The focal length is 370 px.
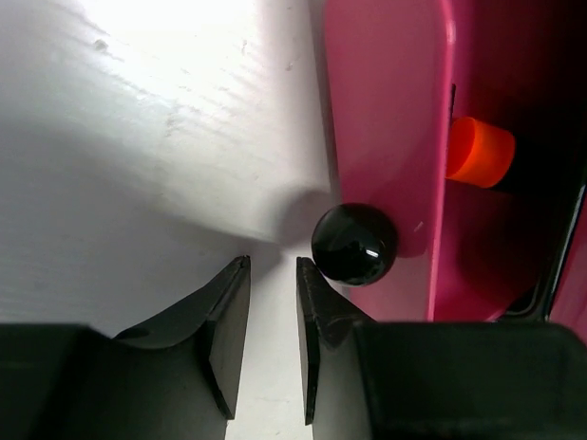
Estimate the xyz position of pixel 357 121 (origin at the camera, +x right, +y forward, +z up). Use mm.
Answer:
(21, 123, 32)

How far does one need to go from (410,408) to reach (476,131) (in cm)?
14.2

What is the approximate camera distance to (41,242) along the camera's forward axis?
10.6cm

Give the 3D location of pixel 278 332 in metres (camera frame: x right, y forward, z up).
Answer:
(-0.007, 0.178, -0.054)

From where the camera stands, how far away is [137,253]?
123 millimetres

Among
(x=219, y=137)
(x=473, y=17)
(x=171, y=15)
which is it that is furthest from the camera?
(x=473, y=17)

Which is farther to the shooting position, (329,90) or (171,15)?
(329,90)

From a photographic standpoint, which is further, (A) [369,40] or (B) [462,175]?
(B) [462,175]

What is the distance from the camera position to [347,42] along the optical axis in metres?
0.112

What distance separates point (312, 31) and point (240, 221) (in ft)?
0.232

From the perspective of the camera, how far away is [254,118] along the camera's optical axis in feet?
0.416

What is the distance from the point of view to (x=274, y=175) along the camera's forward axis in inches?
5.52

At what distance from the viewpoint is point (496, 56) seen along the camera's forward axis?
0.156 m

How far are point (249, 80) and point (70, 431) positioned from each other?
108mm

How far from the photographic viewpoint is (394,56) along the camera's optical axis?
9.9cm

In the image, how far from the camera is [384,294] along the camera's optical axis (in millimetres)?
151

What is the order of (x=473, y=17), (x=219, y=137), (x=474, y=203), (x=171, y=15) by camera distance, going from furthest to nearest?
(x=474, y=203) > (x=473, y=17) > (x=219, y=137) > (x=171, y=15)

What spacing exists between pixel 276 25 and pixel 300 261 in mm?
79

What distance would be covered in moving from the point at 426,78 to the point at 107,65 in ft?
0.272

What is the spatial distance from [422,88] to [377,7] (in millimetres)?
25

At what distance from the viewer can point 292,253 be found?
0.530 ft

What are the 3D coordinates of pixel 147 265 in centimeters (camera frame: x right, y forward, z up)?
(-5.0, 12.7, -1.6)

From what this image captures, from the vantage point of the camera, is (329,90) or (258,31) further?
(329,90)
